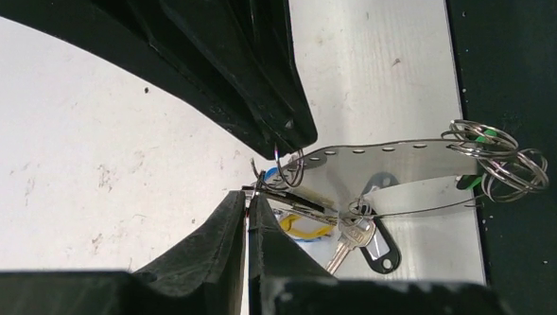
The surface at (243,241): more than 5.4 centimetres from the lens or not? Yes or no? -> Yes
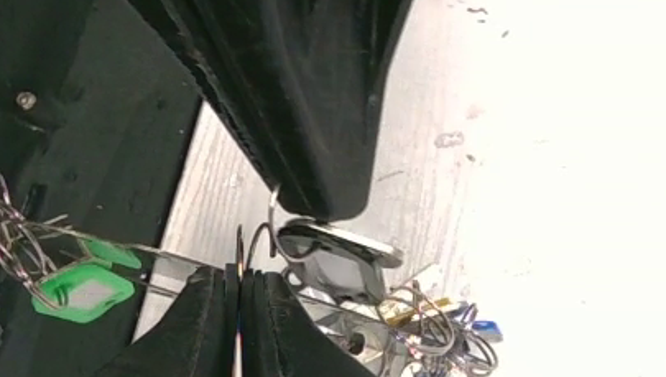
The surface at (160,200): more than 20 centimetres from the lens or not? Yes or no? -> Yes
